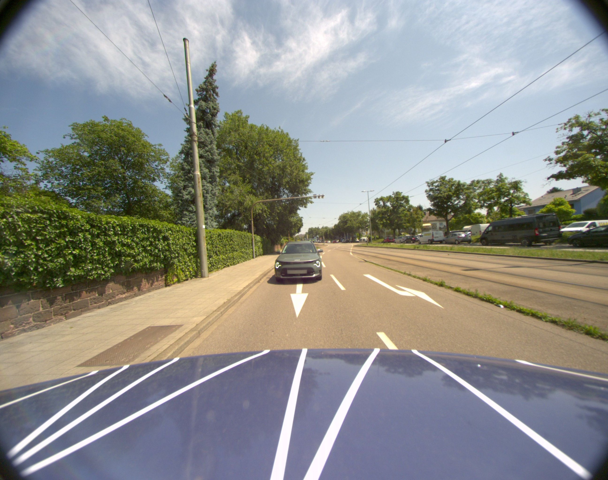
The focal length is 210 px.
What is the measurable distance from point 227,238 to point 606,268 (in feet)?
55.8

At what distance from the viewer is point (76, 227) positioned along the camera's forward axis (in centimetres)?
449

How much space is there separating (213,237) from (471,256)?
53.4 ft

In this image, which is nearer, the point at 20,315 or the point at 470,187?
the point at 20,315

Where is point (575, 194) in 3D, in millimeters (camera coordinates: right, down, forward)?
(61518, -10907, 48630)

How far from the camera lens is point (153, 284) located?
23.3 feet

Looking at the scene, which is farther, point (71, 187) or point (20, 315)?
point (71, 187)

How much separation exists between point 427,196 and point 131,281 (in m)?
36.6

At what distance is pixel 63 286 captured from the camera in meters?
4.36

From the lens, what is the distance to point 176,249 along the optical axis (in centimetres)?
803

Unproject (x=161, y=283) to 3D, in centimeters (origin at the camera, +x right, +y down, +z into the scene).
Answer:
(-507, 145, 751)

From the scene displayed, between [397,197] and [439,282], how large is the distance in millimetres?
45701

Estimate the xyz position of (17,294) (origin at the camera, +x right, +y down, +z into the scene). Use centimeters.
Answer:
(-496, 91, 368)

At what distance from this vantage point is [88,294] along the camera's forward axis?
16.5 feet

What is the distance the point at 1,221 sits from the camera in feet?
11.1

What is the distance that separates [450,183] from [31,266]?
4062 centimetres

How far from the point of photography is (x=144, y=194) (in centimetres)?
1745

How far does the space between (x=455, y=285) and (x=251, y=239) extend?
52.2ft

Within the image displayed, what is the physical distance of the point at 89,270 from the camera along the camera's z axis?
16.0 ft

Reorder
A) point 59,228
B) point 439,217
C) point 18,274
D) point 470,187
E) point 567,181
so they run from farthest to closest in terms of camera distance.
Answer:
point 439,217 → point 470,187 → point 567,181 → point 59,228 → point 18,274

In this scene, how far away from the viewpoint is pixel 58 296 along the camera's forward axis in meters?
4.34

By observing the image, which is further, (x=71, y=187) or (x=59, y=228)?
(x=71, y=187)

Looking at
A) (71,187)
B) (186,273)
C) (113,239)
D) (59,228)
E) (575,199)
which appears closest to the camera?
(59,228)
